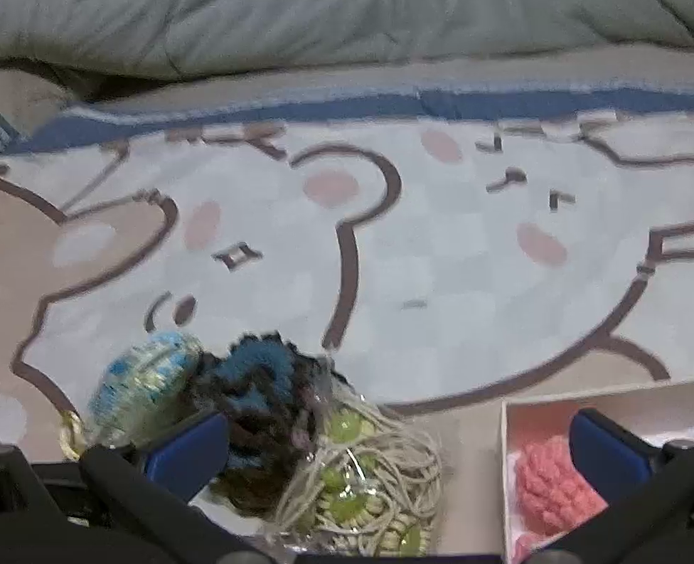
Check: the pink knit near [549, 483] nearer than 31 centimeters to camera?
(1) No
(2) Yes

2

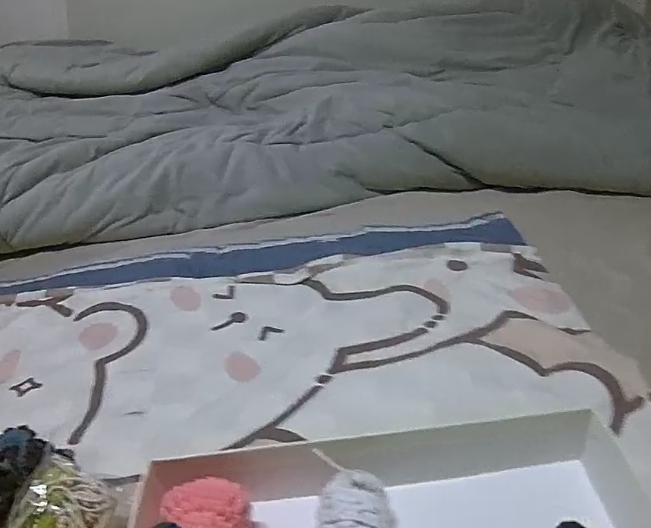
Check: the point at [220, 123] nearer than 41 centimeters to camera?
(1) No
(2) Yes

1

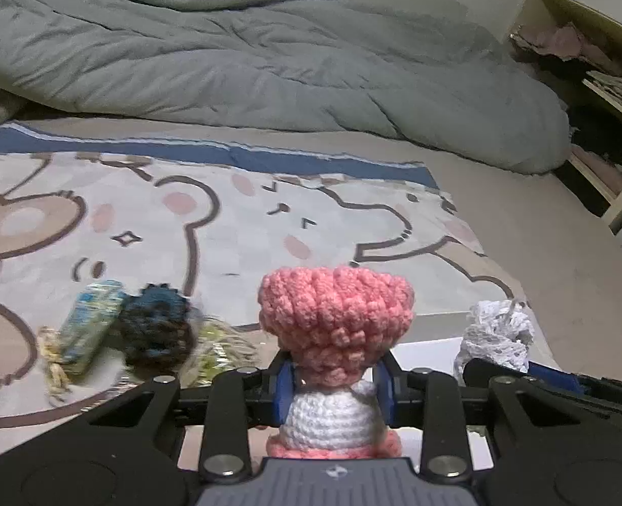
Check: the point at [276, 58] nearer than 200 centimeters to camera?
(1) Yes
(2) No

1

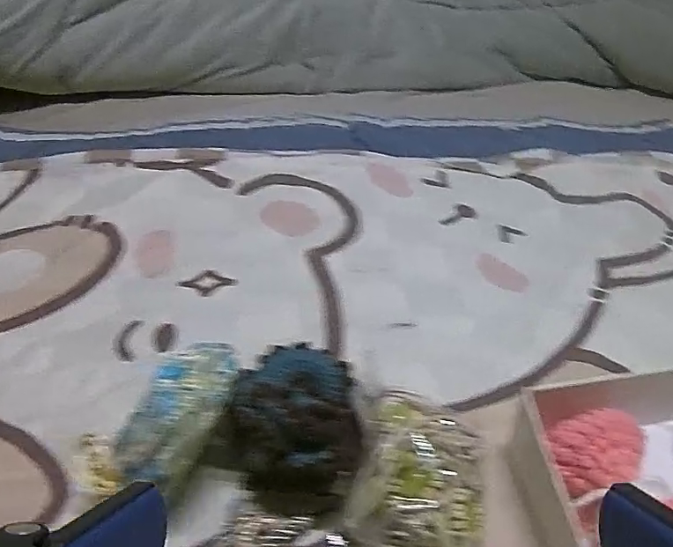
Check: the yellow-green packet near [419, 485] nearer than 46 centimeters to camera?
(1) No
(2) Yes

2

